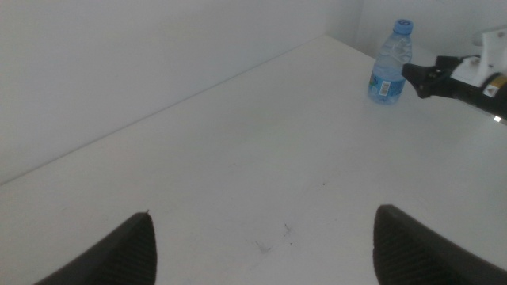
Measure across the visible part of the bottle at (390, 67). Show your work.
Physical size ≈ 15.2 cm
Endpoints: (380, 103), (404, 20)
Size in pixels = √((404 − 380)² + (103 − 20)²) = 86 px
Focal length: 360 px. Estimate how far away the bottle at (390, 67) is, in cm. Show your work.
Distance = focal length × physical size ÷ size in pixels = 360 × 15.2 ÷ 86 = 63.6 cm
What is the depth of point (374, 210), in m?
0.529
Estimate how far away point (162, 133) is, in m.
0.662
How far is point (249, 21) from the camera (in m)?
0.736
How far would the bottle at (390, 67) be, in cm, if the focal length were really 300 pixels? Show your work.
Distance = focal length × physical size ÷ size in pixels = 300 × 15.2 ÷ 86 = 53.0 cm
